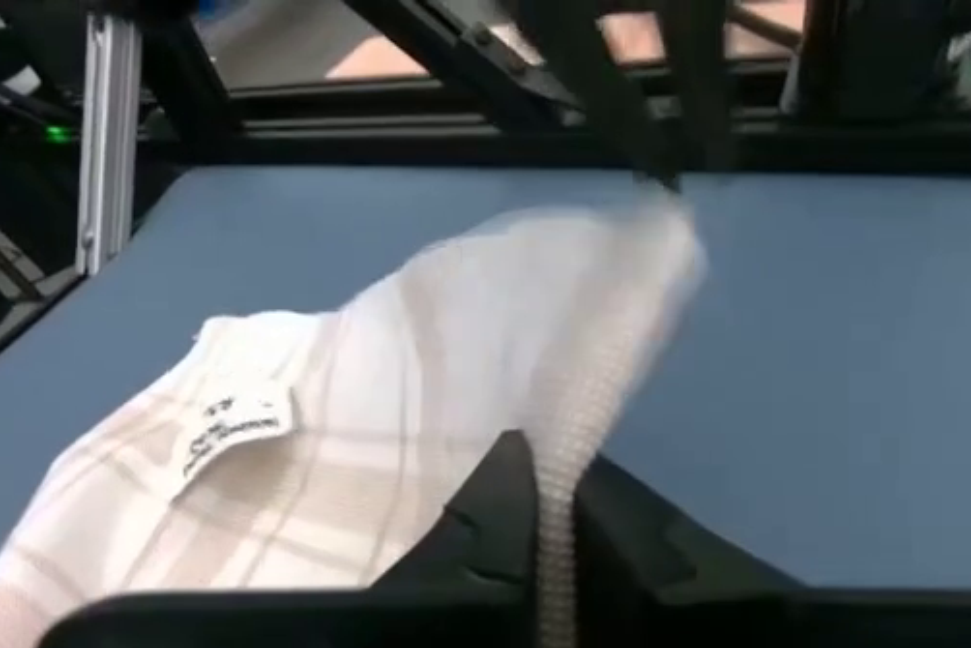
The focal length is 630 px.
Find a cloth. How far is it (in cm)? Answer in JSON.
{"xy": [376, 453], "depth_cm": 18.0}
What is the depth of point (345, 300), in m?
0.247
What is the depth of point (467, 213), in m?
0.266
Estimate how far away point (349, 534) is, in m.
0.170
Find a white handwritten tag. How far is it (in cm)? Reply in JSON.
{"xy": [242, 418], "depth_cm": 20.0}
